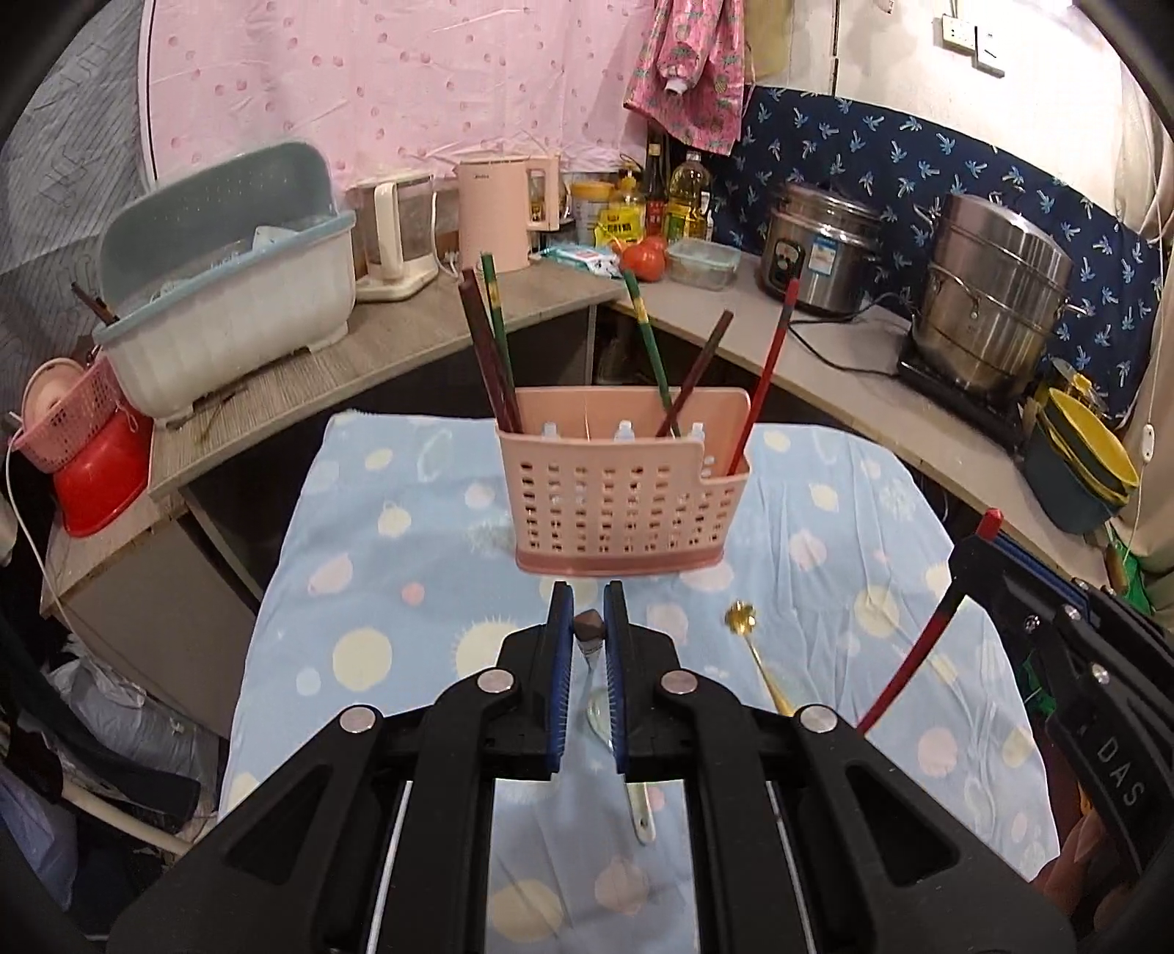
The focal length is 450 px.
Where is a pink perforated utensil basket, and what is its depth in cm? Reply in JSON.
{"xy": [596, 505], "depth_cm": 33.2}
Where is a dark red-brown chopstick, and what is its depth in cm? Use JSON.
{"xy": [703, 359], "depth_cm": 31.6}
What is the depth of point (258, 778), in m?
0.212
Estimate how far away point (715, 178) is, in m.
1.082
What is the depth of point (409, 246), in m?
0.677
